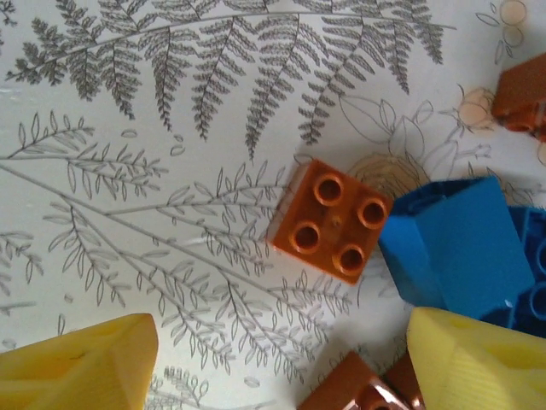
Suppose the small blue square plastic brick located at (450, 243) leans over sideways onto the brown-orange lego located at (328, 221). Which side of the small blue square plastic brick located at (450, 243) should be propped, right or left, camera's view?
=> left
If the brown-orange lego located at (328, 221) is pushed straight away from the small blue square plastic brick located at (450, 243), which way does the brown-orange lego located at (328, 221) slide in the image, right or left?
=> left
